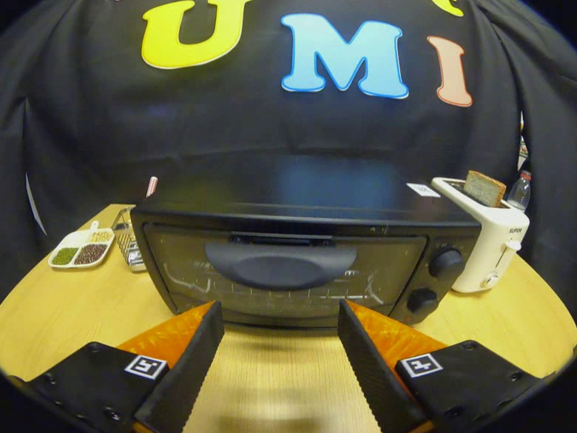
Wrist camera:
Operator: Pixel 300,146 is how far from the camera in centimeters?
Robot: 63.8 centimeters.
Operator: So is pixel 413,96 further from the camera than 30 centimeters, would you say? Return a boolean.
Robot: True
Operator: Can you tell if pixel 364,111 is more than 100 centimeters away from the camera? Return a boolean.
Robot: False
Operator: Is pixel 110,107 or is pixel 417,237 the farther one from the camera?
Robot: Pixel 110,107.
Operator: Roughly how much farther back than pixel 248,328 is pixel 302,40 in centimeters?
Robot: 23.5 centimeters.
